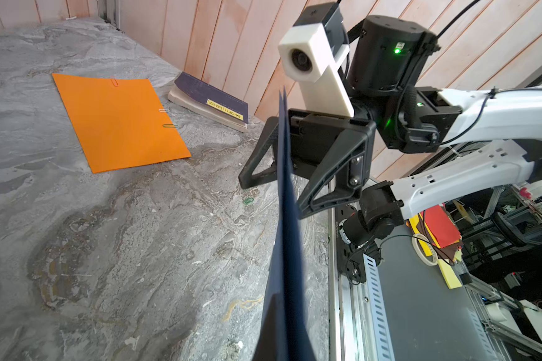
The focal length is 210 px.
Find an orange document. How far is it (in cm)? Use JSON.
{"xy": [118, 120], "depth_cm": 37.2}
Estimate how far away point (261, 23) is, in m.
0.533
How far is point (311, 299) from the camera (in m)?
0.358
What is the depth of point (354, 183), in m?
0.194
